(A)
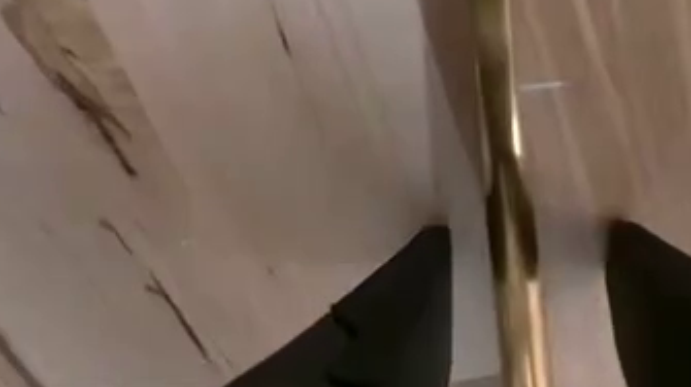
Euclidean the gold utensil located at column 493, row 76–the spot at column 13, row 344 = 9.8 centimeters
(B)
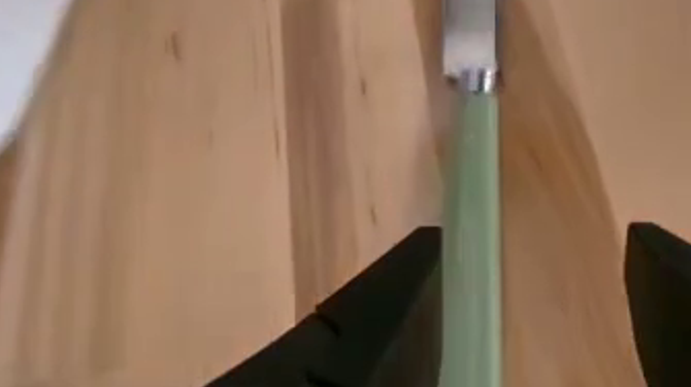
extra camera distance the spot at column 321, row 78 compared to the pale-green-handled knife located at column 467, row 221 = 3.6 centimeters
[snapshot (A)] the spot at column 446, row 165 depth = 10.1 centimeters
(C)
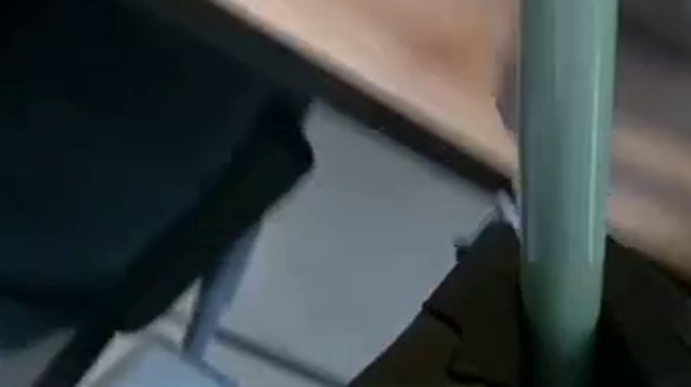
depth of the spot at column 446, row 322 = 7.2 centimeters
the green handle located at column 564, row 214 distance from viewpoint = 7.1 centimeters
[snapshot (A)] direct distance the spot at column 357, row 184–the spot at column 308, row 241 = 1.4 centimeters
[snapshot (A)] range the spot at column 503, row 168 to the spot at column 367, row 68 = 2.5 centimeters
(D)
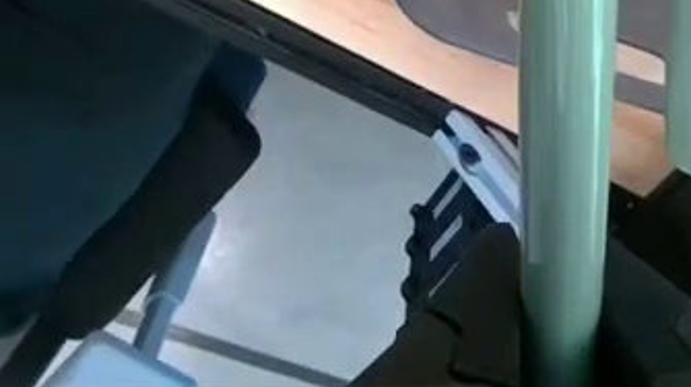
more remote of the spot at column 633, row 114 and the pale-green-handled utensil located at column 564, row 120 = The spot at column 633, row 114
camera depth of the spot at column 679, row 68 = 16.7 centimeters
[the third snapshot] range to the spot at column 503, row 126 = 28.9 centimeters
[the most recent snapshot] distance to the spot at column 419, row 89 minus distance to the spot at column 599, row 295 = 21.3 centimeters
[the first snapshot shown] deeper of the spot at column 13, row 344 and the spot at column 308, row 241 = The spot at column 13, row 344
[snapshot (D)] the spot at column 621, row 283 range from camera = 7.7 centimeters
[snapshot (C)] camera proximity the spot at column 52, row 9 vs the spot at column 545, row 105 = The spot at column 545, row 105
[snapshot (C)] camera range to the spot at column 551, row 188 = 7.1 centimeters
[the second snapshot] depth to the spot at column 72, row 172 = 22.9 centimeters
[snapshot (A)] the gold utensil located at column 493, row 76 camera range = 9.2 centimeters
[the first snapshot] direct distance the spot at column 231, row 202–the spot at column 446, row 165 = 3.4 centimeters
